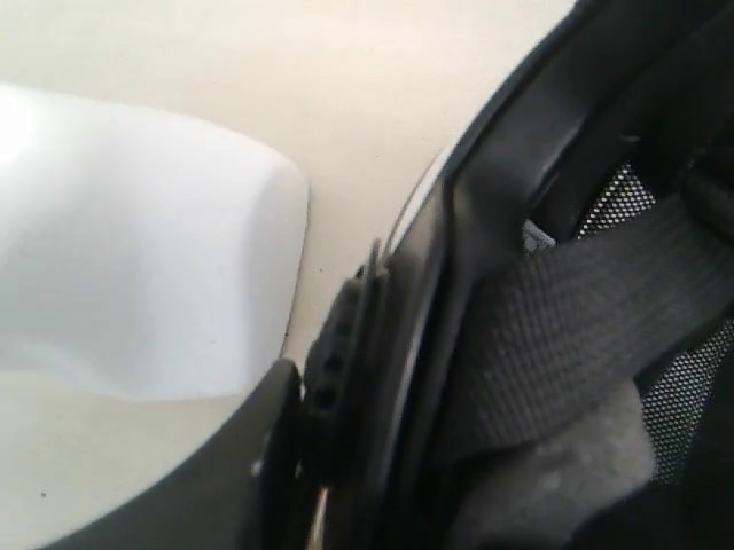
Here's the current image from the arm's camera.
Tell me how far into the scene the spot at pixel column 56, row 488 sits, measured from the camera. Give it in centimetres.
34.7 cm
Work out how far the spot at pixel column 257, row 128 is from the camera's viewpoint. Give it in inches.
12.8 in
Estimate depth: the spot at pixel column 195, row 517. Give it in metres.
0.064 m
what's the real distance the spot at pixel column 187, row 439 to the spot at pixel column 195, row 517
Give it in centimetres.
27.7 cm
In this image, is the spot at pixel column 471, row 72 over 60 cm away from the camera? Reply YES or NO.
NO
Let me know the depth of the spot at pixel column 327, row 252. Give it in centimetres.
30.1 cm
